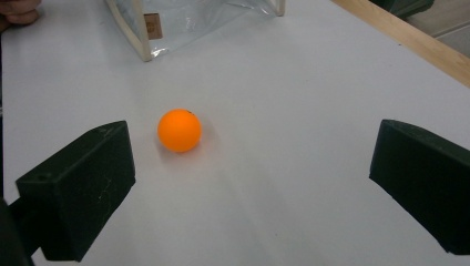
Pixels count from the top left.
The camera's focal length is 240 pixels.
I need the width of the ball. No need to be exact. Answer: About 4 cm
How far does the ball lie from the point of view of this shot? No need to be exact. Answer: About 21 cm
